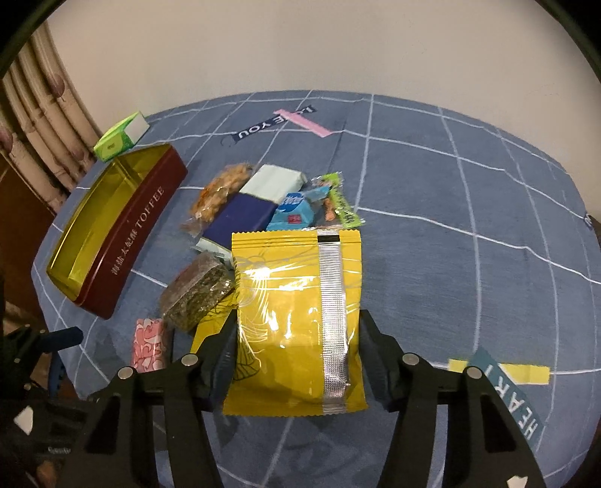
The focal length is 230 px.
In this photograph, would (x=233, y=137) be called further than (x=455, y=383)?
Yes

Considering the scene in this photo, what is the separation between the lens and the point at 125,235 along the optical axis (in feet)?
0.669

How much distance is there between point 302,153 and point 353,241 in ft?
0.592

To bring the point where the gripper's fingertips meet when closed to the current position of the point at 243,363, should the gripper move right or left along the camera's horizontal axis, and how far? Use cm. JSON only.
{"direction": "left", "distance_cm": 2.7}

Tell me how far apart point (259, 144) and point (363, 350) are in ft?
0.933

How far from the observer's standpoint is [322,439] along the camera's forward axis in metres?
0.120

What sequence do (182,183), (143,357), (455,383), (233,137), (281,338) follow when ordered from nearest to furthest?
(455,383) → (281,338) → (143,357) → (182,183) → (233,137)

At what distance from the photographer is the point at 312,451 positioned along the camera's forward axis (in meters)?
0.116

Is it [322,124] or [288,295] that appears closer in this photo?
[288,295]

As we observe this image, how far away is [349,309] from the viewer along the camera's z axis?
108 millimetres

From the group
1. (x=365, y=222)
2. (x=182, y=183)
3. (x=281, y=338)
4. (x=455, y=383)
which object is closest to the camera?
(x=455, y=383)

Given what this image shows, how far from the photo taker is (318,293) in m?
0.111

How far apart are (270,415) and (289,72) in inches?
19.84

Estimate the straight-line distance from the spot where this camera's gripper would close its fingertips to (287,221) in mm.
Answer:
88

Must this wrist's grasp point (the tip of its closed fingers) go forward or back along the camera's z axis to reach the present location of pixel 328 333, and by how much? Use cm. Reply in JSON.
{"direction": "back", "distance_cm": 2.7}

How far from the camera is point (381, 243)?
0.621ft

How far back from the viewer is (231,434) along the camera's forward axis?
12.6 centimetres

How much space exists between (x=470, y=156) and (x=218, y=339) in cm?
34.5

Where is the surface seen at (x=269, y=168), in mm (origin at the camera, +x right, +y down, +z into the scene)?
(-31, -91, 231)

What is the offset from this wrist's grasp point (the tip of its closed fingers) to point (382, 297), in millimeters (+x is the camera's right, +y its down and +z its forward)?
(62, -4, 37)

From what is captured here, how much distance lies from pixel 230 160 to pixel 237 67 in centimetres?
28.6

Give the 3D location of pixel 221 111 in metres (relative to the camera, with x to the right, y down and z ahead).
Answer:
(-0.155, -0.286, 0.378)

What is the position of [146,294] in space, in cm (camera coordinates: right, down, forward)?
(-15.6, 4.0, 19.7)

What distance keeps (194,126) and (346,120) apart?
0.288m

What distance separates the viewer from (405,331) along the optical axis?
151 mm

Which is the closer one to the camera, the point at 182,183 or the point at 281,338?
the point at 281,338

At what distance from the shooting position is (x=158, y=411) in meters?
0.136
